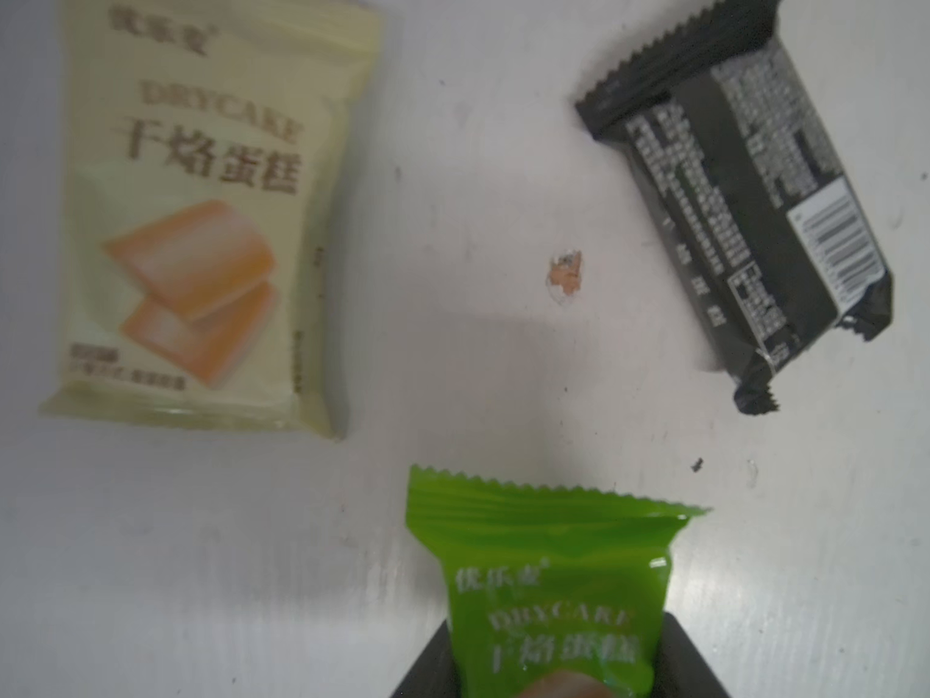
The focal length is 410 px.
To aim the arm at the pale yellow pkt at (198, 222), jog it 64 mm left and 77 mm up.
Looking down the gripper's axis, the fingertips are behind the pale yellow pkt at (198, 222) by 23 mm.
